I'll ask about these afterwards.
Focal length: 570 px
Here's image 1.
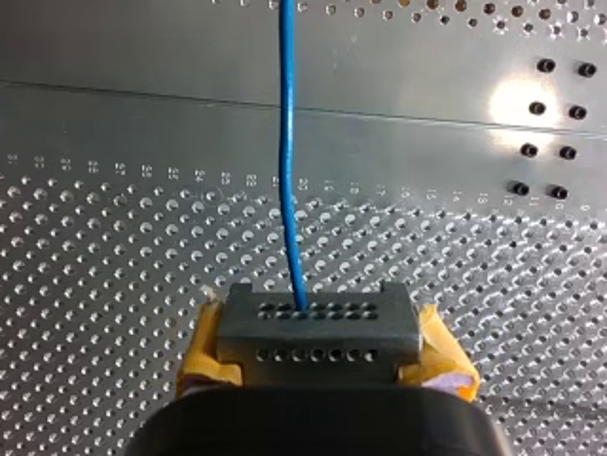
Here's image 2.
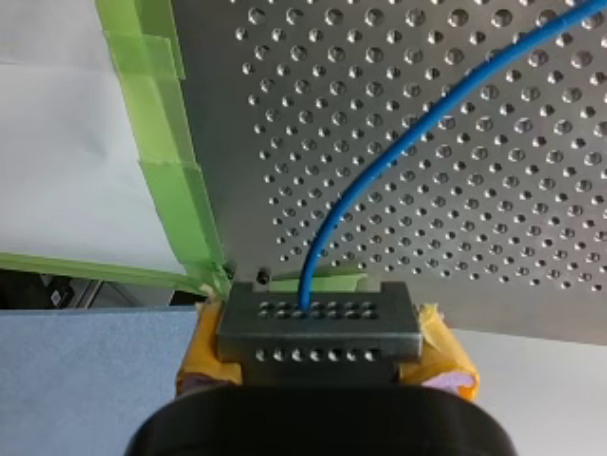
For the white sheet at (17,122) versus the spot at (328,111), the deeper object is the white sheet at (17,122).
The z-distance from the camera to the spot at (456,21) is 27.8 cm.
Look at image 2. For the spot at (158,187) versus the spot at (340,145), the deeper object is the spot at (158,187).
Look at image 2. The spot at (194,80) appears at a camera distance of 33.5 cm.
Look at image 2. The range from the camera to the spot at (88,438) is 61.8 cm.
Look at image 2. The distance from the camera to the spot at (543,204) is 35.1 cm.
